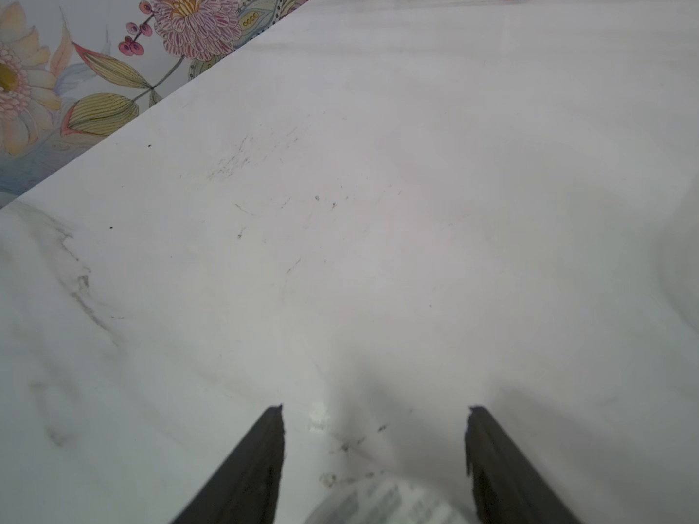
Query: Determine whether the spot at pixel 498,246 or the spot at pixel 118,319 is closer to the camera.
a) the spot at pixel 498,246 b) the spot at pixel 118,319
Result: a) the spot at pixel 498,246
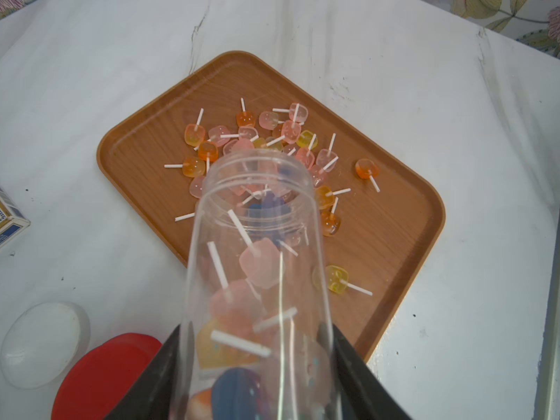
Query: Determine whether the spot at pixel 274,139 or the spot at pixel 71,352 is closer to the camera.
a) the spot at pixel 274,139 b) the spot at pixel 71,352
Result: b) the spot at pixel 71,352
